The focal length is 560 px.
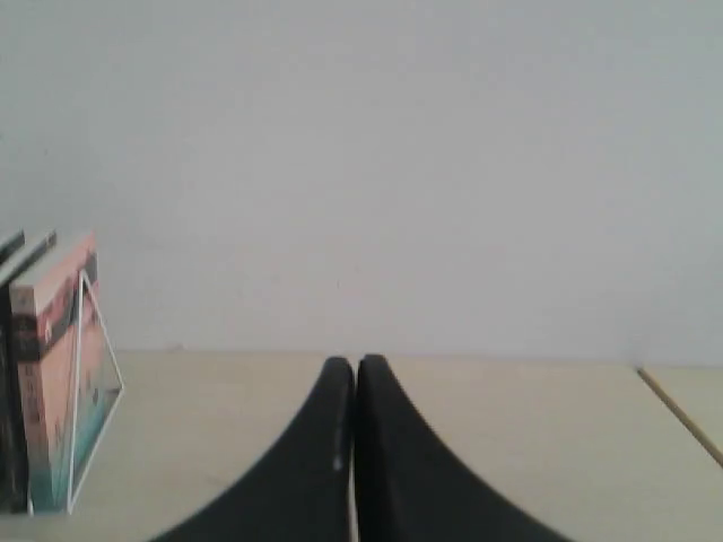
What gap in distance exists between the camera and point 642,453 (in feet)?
1.827

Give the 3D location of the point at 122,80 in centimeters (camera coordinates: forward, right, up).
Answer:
(62.1, -26.2, 18.5)

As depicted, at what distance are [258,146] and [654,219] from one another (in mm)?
474

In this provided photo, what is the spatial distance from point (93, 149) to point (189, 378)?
0.290m

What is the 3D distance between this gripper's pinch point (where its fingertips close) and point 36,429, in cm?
41.6

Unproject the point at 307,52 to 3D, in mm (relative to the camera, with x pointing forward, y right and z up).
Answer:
(609, -57, 213)

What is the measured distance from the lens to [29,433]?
435 mm

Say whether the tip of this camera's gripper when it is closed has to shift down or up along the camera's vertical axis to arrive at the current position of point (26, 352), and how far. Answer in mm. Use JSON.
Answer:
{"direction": "down", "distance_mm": 45}

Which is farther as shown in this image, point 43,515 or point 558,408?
point 558,408

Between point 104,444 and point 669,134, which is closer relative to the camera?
point 104,444

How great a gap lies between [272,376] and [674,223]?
1.685ft

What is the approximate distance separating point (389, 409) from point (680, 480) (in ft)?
1.804

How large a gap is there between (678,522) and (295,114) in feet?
1.756

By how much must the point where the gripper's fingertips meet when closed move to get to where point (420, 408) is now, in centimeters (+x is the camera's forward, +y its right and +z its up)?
(50.0, 6.8, -14.6)

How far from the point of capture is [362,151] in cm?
64.2

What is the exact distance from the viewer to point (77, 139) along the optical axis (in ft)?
2.108

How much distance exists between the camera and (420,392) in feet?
2.134

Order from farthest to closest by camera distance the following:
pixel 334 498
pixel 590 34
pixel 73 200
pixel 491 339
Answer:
pixel 491 339
pixel 73 200
pixel 590 34
pixel 334 498

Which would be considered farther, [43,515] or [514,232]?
[514,232]

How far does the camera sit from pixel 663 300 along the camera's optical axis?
70.0 cm

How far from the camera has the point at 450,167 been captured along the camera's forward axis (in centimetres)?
64.8

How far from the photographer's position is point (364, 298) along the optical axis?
27.73 inches

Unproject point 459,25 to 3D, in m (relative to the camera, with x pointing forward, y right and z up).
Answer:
(0.599, 0.106, 0.238)

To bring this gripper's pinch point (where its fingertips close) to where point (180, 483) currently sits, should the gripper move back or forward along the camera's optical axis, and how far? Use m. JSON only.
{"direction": "forward", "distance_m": 0.379}

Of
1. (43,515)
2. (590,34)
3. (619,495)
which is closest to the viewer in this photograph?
(43,515)

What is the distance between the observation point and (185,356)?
2.362 feet

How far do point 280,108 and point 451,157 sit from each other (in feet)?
0.663
